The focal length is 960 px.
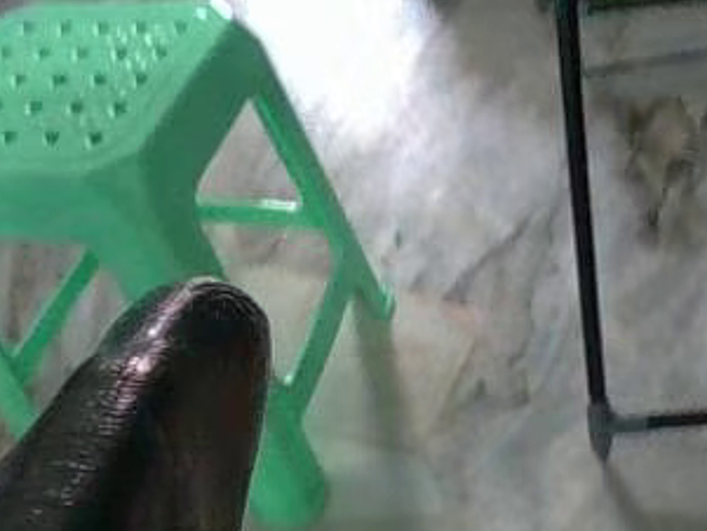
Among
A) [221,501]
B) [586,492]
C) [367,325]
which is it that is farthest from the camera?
[367,325]

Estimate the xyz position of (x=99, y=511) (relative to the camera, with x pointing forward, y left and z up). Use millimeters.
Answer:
(64, 16, -16)

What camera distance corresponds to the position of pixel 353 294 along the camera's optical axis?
1.061 m

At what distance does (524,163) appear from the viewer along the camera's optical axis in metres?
1.176

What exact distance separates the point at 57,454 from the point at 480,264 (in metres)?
1.016

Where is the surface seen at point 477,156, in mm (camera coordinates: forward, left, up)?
(1205, -161, 139)

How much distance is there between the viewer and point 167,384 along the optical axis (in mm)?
78

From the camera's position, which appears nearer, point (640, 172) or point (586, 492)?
point (586, 492)

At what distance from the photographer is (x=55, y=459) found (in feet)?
0.222

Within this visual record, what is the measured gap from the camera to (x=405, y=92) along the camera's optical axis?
1.340m

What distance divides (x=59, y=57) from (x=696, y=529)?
66.0 centimetres

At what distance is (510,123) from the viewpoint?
4.052ft

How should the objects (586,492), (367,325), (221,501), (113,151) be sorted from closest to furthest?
(221,501), (113,151), (586,492), (367,325)

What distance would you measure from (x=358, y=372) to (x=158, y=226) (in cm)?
37.6

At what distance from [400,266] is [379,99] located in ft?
1.103

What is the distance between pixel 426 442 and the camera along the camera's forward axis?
92.2 centimetres

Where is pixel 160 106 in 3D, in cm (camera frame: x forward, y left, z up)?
(69.5, 13.4, 11.2)

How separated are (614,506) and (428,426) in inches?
7.92

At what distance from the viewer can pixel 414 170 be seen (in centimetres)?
121.5

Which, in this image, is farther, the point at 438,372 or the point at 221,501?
the point at 438,372

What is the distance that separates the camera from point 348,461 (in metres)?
0.931

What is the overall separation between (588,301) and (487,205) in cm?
36.7

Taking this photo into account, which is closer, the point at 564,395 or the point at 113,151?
the point at 113,151
